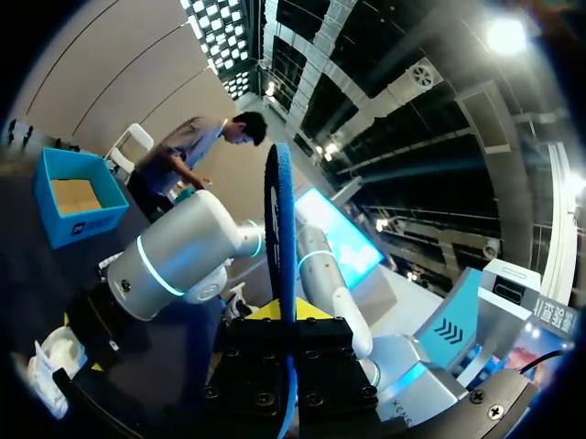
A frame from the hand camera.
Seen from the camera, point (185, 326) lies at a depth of 0.6 m.
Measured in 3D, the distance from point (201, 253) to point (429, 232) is 8.9 m.
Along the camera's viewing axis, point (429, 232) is 6.8 m out.
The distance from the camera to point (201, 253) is 0.2 m.
